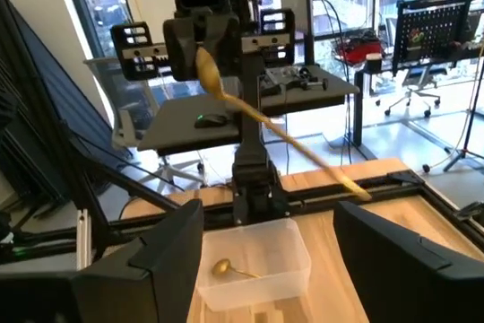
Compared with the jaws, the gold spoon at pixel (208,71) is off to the left.
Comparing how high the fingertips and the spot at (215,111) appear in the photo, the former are lower.
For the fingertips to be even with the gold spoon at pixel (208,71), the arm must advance 15.0 cm.
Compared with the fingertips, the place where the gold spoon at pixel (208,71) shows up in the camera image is higher.
